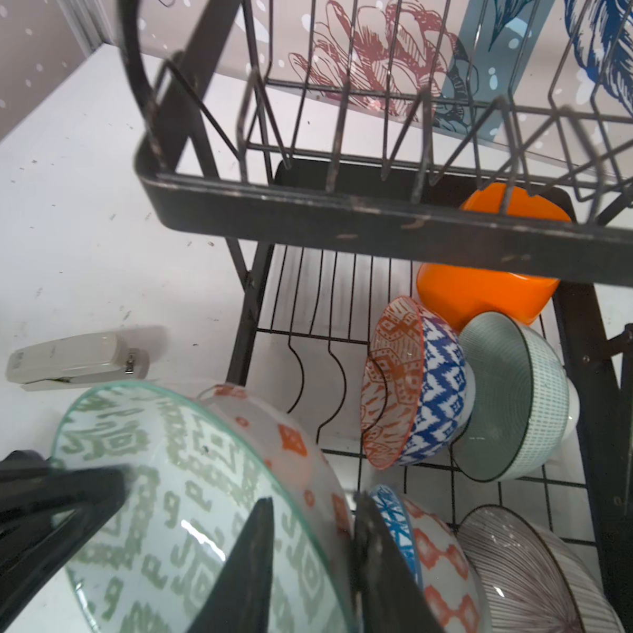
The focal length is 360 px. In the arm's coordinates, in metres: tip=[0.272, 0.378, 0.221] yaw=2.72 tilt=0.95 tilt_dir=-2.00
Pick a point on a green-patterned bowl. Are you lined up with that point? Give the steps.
Green-patterned bowl: pixel (166, 466)
Going straight down, the gripper lands at: (310, 514)
Gap right in the image ≈ -0.053 m
Gap up in the image ≈ 0.016 m
Image right, in the arm's axes = (cos(yaw), sin(yaw)) = (cos(2.72), sin(2.72)) = (-0.912, 0.409)
Image up, in the arm's axes = (-sin(yaw), cos(yaw)) = (-0.409, -0.912)
Move = gap right × image right + gap up × image up = -0.053 × (-0.912, 0.409) + 0.016 × (-0.409, -0.912) = (0.042, -0.036) m
Goal = tip + move = (0.272, 0.378) + (0.042, -0.036) = (0.314, 0.342) m
Length of the move = √(0.042² + (-0.036)²) = 0.055 m
Lined up (within 0.02 m)? 0.055 ≥ 0.02, so no
